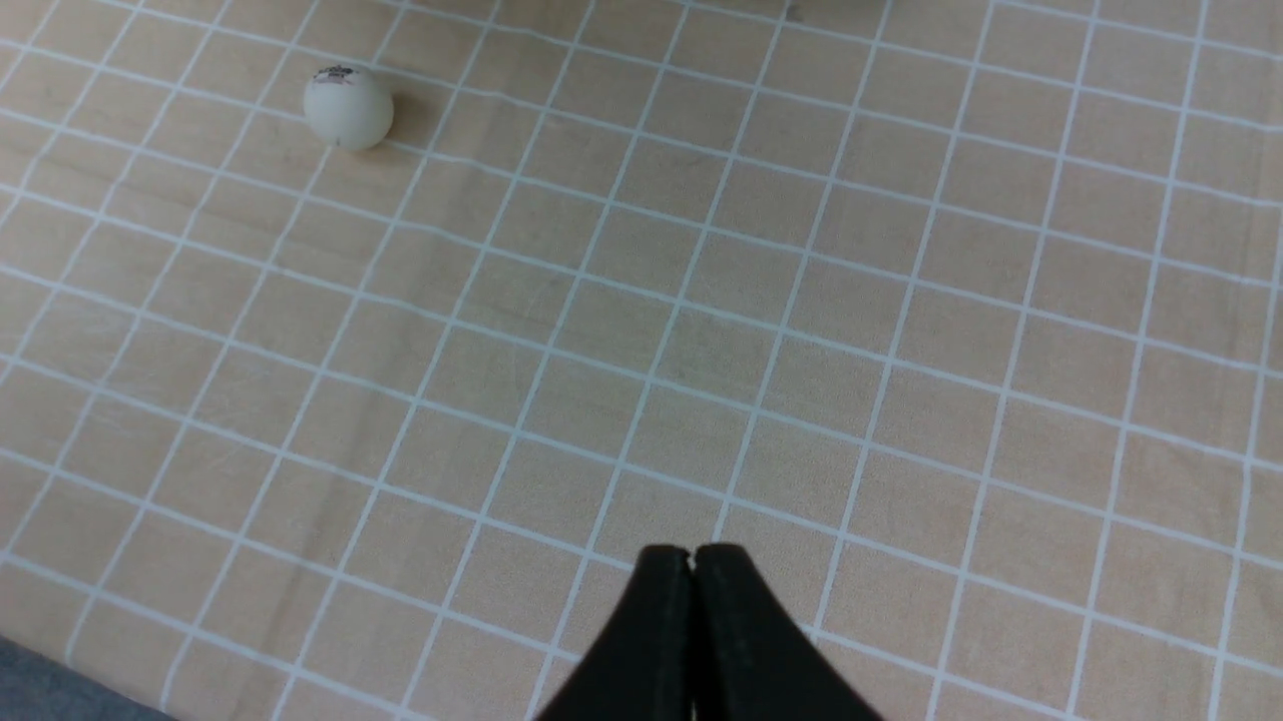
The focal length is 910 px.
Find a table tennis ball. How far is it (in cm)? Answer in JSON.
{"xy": [345, 98], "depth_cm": 41.9}
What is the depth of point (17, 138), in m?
0.467
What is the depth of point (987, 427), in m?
0.378
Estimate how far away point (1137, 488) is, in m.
0.365
